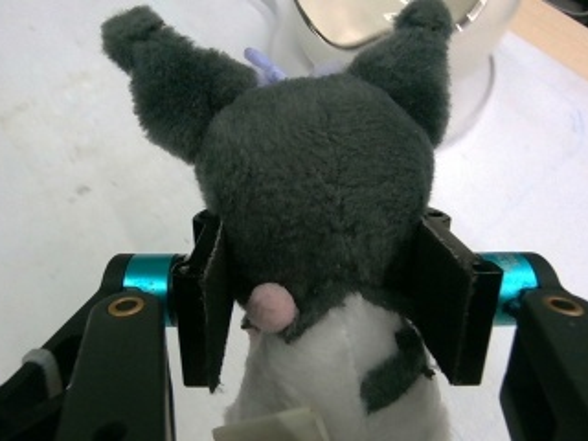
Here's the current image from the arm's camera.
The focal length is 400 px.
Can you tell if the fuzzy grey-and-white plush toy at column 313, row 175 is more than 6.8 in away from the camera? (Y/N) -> N
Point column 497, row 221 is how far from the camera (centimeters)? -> 25.8 cm
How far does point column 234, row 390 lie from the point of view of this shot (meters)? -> 0.205 m
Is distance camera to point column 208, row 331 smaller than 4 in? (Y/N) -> Y
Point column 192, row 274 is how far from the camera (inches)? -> 2.8 in
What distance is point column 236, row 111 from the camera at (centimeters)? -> 8.3 cm
